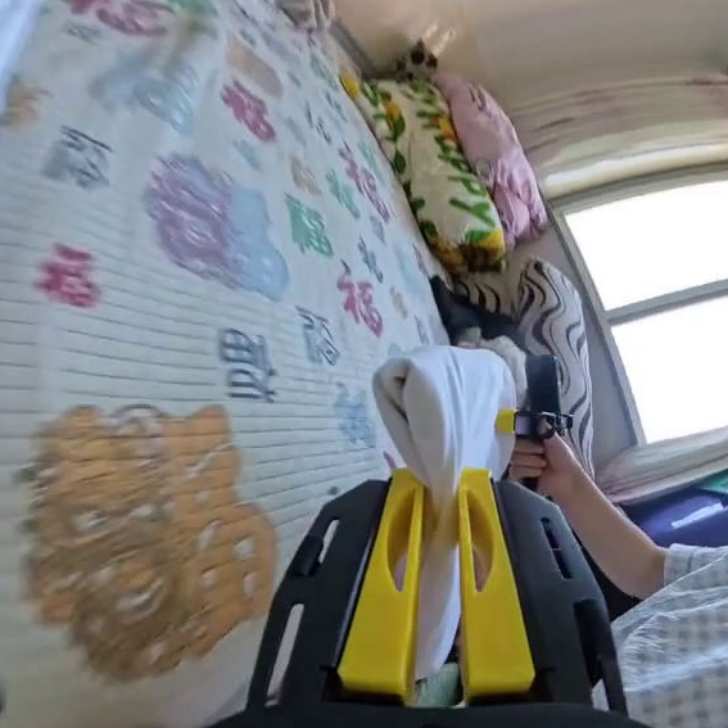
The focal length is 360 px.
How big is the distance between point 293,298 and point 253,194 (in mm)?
177

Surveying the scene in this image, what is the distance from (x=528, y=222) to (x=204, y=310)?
6.038 feet

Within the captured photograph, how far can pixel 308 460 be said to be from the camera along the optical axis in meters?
0.414

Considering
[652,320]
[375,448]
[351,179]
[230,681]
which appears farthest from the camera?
[652,320]

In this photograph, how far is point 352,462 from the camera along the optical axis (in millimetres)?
479

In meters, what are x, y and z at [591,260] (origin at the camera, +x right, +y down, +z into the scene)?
(1.334, -0.719, 1.926)

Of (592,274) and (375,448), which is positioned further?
(592,274)

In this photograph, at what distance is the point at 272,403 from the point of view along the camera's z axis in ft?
1.318

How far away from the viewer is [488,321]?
1.339m

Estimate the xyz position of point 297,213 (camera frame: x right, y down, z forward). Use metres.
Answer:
(-0.119, -0.258, 0.609)

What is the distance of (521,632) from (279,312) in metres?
0.462

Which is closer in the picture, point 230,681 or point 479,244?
point 230,681

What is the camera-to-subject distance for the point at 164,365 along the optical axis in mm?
307

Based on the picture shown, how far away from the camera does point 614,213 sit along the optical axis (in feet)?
6.345

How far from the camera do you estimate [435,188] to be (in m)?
1.455

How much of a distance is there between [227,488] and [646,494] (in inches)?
61.93

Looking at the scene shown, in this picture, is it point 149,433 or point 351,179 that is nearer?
point 149,433

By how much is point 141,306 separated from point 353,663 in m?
0.343

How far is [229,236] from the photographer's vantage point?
0.442 meters

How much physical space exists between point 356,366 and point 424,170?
1246 millimetres

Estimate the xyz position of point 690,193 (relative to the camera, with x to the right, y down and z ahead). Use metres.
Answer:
(2.057, -1.365, 1.709)

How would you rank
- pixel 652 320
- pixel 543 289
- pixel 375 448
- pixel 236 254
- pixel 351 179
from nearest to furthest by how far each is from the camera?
pixel 236 254, pixel 375 448, pixel 351 179, pixel 543 289, pixel 652 320

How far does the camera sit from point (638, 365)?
5.501 feet
